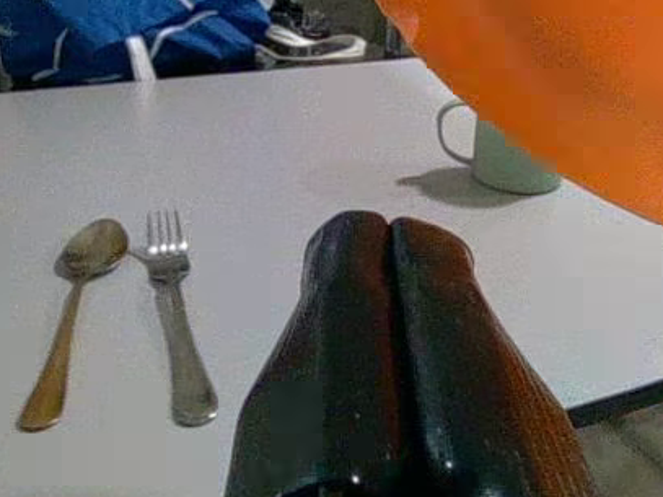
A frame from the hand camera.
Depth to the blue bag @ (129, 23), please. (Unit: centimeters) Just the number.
85.1
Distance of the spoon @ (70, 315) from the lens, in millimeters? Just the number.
390
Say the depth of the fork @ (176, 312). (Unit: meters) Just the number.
0.393
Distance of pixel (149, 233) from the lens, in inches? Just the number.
18.7
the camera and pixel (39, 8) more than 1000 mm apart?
no
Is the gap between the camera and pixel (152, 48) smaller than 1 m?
yes
